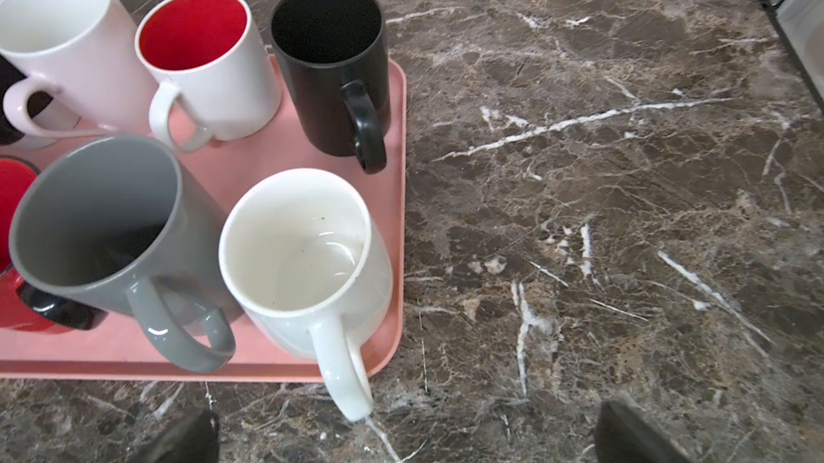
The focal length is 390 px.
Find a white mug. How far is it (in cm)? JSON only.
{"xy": [301, 256], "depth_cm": 29.2}
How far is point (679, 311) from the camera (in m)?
0.274
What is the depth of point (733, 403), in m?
0.248
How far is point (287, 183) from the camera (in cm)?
23.1
